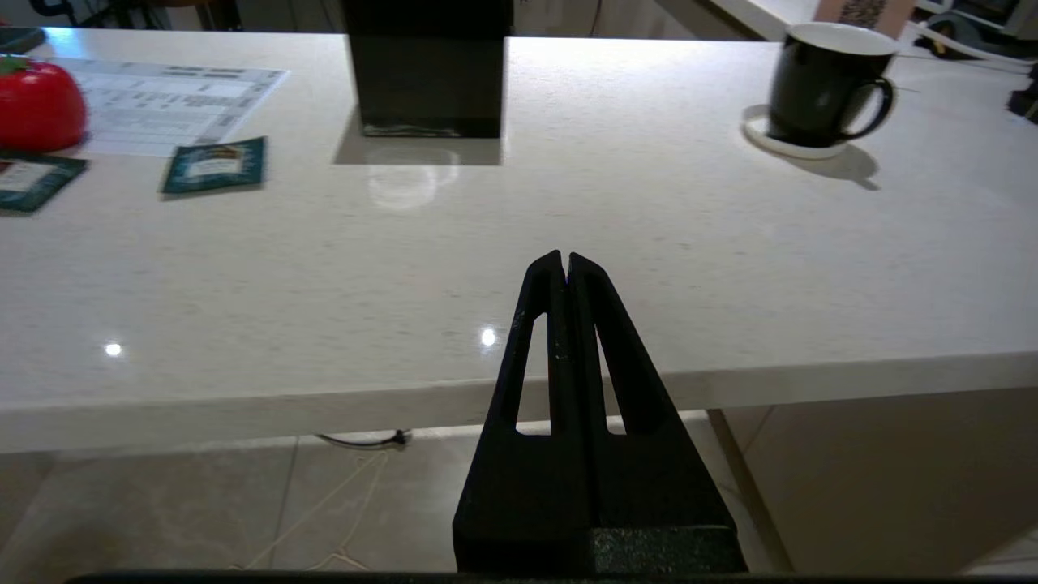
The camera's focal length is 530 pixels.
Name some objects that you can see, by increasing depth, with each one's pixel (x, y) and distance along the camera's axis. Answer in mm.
1. red tomato: [43, 109], 408 mm
2. green tea bag packet: [191, 169], 412 mm
3. black box: [422, 67], 437 mm
4. black mug: [825, 73], 441 mm
5. white coaster: [754, 129], 516 mm

